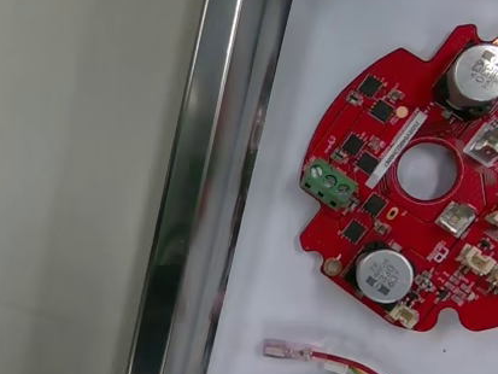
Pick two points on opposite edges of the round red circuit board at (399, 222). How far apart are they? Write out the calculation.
Actual size: about 8.7 cm
Edge pixels: (399, 50), (399, 325)
Apparent size = 325 - 50 = 275 px
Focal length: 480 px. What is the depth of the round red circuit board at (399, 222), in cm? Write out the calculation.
Distance from the camera = focal length * actual size / apparent size = 480 * 8.7 / 275 = 15.2 cm
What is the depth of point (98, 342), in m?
0.179
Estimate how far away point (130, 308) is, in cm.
17.6
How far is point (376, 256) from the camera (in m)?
0.138
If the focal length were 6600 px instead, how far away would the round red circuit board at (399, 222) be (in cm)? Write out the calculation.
Distance from the camera = focal length * actual size / apparent size = 6600 * 8.7 / 275 = 208.8 cm
